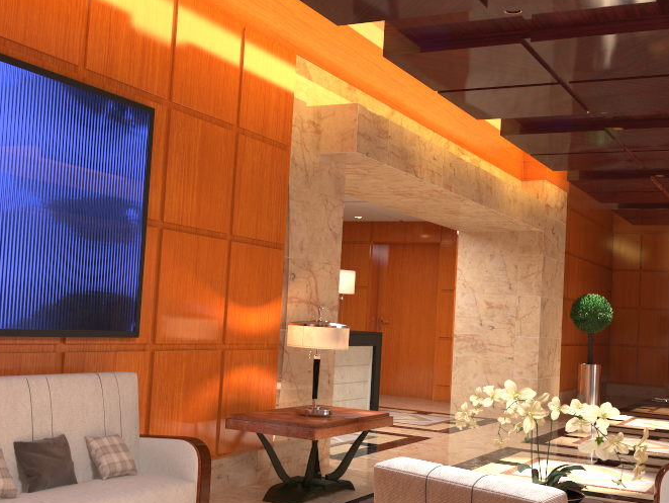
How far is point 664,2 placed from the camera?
578 cm

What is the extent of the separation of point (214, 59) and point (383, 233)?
9.57 meters

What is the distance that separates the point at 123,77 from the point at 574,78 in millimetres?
3501

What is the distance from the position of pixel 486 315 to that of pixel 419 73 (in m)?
6.86

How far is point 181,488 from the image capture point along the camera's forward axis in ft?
16.0

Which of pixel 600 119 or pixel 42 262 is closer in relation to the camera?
pixel 42 262

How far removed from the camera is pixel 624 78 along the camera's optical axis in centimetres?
696

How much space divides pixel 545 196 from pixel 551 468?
543cm

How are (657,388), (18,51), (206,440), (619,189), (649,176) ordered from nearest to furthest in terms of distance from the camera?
(18,51)
(206,440)
(649,176)
(619,189)
(657,388)

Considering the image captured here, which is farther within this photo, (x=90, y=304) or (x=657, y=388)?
(x=657, y=388)

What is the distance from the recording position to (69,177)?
16.6 ft

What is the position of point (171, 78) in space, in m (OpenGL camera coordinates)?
(-1.08, 1.15, -5.95)

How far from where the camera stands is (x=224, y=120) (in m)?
6.47

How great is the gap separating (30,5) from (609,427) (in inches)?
402

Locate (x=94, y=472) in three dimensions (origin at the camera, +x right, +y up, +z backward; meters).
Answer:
(-1.30, -1.20, -4.84)

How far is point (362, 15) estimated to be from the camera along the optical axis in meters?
5.82

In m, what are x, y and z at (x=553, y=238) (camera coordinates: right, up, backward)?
(3.30, 0.20, -13.55)

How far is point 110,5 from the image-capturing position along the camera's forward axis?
17.7 ft

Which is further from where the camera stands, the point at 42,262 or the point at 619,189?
the point at 619,189

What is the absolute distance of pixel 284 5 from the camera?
7.23 metres

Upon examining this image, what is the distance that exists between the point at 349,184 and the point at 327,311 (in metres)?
1.98

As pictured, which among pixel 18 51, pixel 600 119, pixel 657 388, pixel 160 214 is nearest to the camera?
pixel 18 51

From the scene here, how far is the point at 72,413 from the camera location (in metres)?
4.75
